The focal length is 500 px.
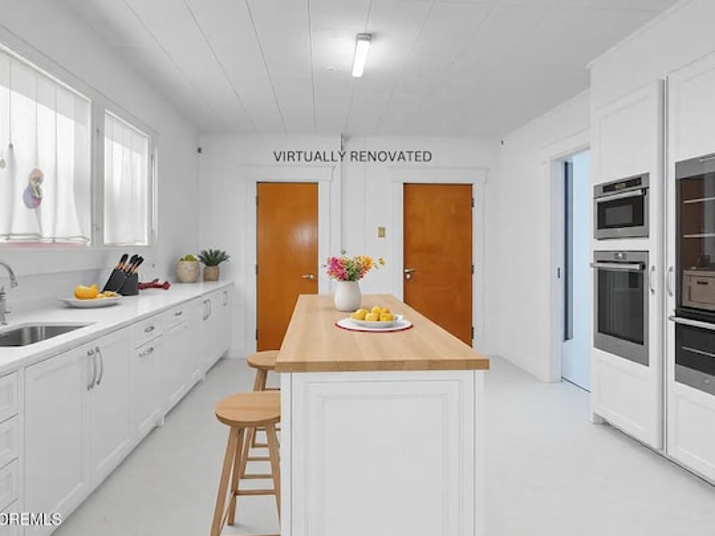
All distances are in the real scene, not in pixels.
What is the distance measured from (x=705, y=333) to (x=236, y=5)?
305cm

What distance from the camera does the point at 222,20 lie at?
9.61ft

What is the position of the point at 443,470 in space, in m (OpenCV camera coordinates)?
(0.29, 0.69, 1.71)

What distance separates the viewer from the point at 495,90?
4232 mm

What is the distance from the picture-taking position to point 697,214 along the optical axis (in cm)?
262

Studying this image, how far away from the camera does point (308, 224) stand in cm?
583

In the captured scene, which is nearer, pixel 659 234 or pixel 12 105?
pixel 12 105

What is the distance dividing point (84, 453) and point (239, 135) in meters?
4.22

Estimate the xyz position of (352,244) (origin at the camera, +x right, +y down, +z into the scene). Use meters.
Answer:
(-0.06, -0.28, 5.88)

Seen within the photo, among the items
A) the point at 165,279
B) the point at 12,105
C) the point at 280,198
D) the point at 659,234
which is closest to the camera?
the point at 12,105

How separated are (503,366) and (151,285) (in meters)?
3.66

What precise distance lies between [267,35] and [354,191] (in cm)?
285

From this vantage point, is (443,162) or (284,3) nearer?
(284,3)

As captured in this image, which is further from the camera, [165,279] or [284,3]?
[165,279]

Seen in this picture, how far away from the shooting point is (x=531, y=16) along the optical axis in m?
2.87

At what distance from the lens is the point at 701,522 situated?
2295mm

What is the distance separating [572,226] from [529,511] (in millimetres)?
3264

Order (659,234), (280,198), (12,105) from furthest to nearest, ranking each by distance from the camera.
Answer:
(280,198)
(659,234)
(12,105)

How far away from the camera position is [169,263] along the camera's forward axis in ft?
15.8

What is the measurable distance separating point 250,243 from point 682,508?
459cm

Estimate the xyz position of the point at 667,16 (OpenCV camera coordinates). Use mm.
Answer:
(1750, -1418, 2808)

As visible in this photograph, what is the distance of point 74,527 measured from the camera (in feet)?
7.18

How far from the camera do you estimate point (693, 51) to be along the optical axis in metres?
2.63
